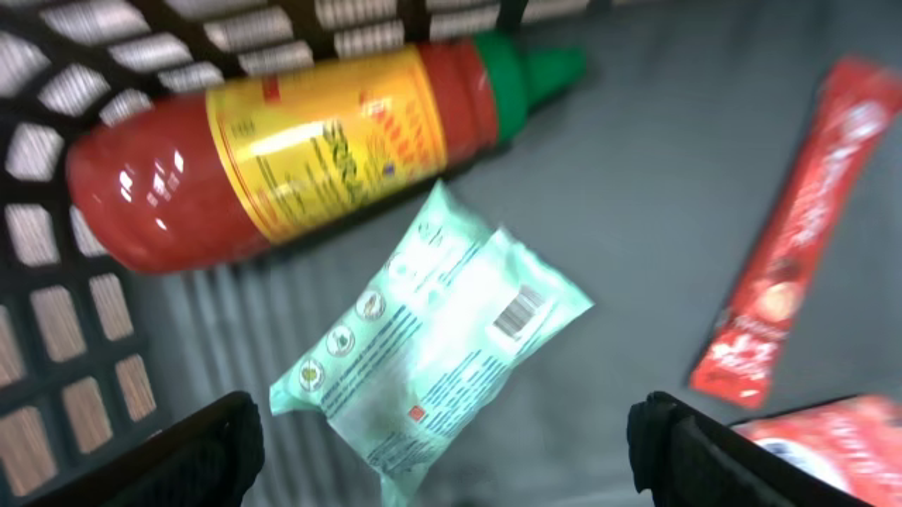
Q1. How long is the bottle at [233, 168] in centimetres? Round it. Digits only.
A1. 18

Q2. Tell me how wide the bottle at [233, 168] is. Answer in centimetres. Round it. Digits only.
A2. 5

